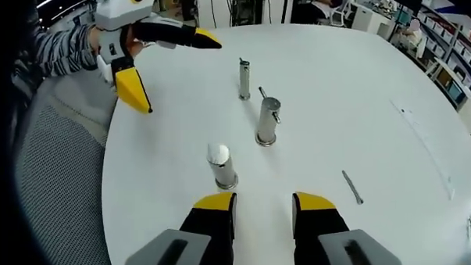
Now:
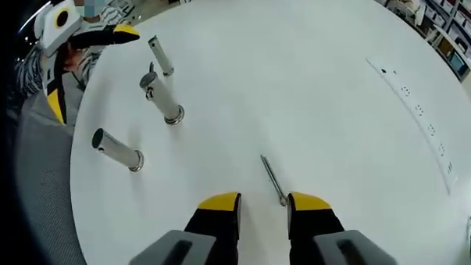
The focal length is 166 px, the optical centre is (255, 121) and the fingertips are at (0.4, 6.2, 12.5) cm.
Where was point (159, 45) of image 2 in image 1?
[248, 70]
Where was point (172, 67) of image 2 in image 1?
[248, 92]
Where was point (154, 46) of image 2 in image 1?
[245, 69]
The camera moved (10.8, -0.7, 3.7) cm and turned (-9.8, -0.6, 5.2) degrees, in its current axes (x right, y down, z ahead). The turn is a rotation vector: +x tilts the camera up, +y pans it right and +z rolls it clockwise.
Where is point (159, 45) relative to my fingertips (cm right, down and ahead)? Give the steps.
Match in image 1: (248, 70)
Lens distortion: too large to triangulate
Depth ~ 17.2 cm
Right of the camera ~ -12.3 cm
Down from the camera ~ -9.7 cm
From the fingertips = (right, down, depth) - fingertips = (-12.3, -9.7, 17.2) - (0.4, 6.2, 12.5) = (-12.7, -15.9, 4.7) cm
Between the fingers? no
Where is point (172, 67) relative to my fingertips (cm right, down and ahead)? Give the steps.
Match in image 1: (248, 92)
Lens distortion: too large to triangulate
Depth ~ 21.2 cm
Right of the camera ~ -12.1 cm
Down from the camera ~ -7.8 cm
From the fingertips = (right, down, depth) - fingertips = (-12.1, -7.8, 21.2) - (0.4, 6.2, 12.5) = (-12.5, -14.0, 8.7) cm
Between the fingers? no
